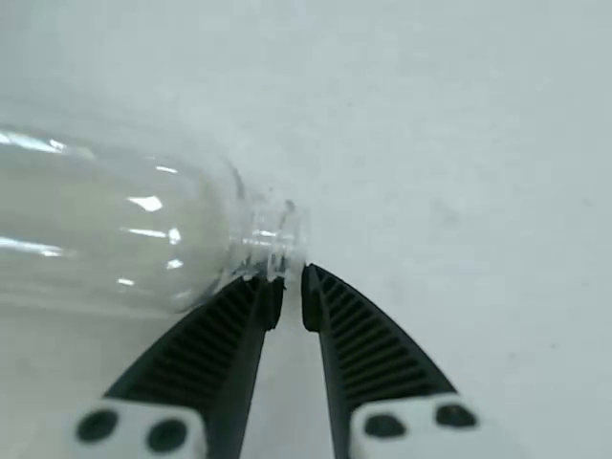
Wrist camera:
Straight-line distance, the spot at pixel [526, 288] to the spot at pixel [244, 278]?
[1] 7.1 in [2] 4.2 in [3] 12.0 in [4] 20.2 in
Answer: 2
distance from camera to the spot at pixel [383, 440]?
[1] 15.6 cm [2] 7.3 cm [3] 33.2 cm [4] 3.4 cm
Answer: 2
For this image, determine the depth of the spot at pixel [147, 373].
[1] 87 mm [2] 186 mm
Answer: 1
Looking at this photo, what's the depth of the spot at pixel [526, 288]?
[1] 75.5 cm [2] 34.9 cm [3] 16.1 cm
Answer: 3
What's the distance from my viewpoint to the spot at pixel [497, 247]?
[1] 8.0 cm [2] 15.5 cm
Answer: 2
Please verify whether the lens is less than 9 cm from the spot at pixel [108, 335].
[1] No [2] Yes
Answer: 1
